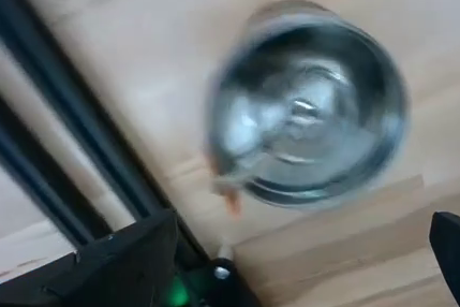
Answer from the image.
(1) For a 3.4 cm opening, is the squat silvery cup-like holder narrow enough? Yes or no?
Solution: no
